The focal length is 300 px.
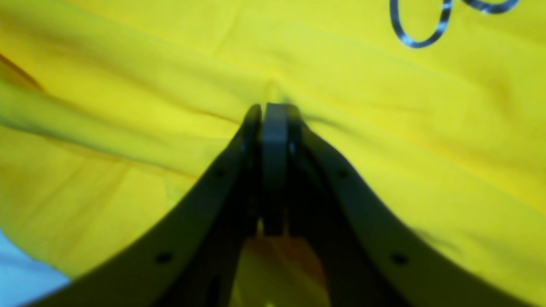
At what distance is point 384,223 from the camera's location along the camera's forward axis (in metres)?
0.065

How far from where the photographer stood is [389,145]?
0.120 meters

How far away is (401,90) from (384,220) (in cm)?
7.3

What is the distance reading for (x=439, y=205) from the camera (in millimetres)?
119

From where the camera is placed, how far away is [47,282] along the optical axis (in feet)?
0.403

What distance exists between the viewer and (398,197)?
11.9 centimetres

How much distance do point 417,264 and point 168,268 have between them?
45mm

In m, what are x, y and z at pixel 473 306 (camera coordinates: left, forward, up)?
(-0.031, 0.046, -0.024)

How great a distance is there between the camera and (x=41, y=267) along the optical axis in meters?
0.122

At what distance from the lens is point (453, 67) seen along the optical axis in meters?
0.127

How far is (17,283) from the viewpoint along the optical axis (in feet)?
0.421

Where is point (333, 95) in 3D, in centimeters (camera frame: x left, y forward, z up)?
(-2.5, 12.3, 2.4)

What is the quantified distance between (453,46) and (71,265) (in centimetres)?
17.9

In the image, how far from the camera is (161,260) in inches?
2.24

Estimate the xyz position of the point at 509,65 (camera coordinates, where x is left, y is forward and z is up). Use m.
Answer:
(-0.100, 0.125, 0.037)

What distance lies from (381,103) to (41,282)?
15.5cm
